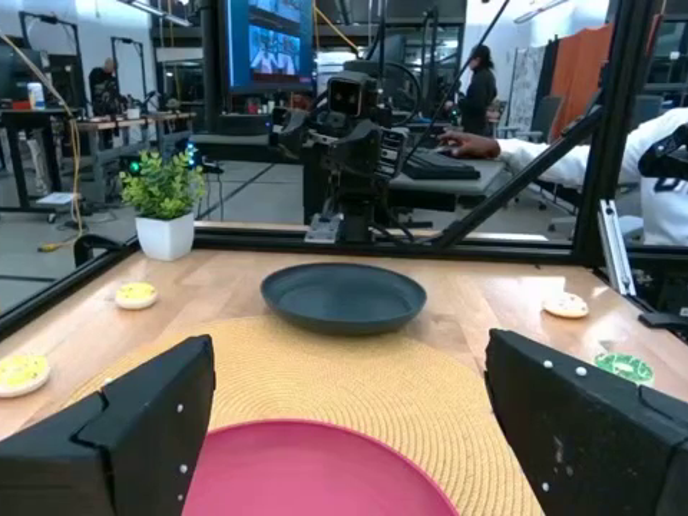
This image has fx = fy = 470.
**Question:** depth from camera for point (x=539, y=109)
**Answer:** Roughly 363.5 centimeters from the viewpoint.

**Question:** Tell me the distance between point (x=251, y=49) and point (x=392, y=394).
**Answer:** Just about 108.0 centimeters.

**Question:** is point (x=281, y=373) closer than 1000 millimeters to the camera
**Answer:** yes

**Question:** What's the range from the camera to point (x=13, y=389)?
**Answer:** Maybe 37.4 centimeters.

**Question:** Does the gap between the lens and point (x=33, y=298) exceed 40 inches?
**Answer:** no

